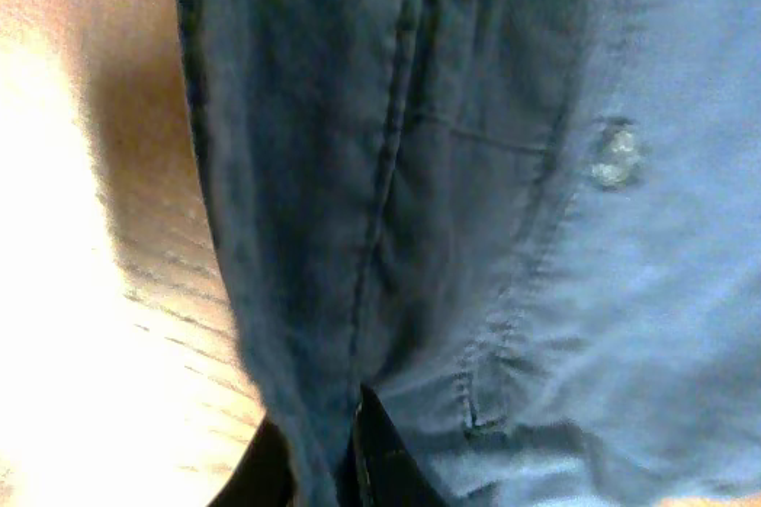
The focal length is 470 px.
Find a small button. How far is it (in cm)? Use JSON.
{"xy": [616, 166], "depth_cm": 15.2}
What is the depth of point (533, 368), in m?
0.18
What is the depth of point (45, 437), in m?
0.12
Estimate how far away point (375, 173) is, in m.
0.13
